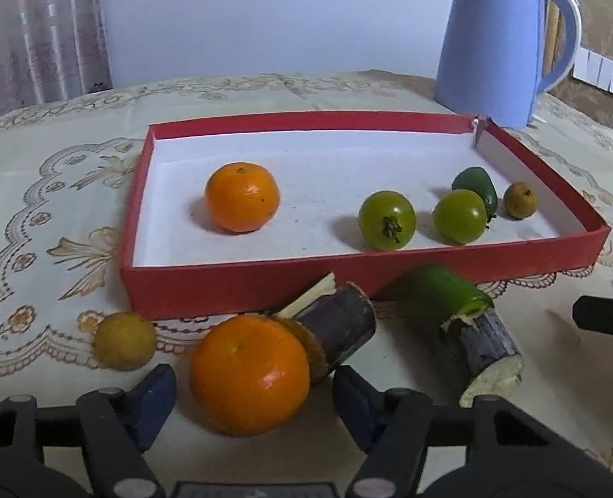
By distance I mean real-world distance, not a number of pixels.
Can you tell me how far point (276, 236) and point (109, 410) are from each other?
0.549ft

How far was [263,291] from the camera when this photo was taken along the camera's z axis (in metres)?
0.18

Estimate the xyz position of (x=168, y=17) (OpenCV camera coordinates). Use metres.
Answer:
(-0.374, -0.677, 0.996)

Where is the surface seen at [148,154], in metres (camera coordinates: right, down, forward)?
(-0.111, -0.069, 0.272)

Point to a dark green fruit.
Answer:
(478, 189)

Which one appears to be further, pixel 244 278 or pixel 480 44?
pixel 480 44

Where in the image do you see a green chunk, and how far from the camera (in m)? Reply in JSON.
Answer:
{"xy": [442, 290], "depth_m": 0.172}

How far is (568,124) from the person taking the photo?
22.86 inches

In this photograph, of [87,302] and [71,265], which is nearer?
[87,302]

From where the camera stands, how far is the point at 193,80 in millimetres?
538

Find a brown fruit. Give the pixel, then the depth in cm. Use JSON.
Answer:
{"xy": [520, 200], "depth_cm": 27.4}

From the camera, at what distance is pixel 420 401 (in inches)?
3.73

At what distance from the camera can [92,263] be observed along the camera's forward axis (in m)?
0.21

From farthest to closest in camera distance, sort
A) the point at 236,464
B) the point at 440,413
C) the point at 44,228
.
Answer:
1. the point at 44,228
2. the point at 236,464
3. the point at 440,413

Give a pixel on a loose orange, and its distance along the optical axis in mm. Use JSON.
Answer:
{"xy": [249, 373], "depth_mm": 128}

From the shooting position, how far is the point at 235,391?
0.411 ft

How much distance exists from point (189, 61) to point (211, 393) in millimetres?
1160

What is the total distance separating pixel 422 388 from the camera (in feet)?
0.54

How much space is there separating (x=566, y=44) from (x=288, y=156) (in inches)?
17.54

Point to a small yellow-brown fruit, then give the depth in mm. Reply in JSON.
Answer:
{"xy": [125, 341], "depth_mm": 149}

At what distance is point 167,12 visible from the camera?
0.99 meters

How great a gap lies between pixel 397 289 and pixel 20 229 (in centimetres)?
24.9

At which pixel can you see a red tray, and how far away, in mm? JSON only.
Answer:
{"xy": [245, 282], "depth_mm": 176}
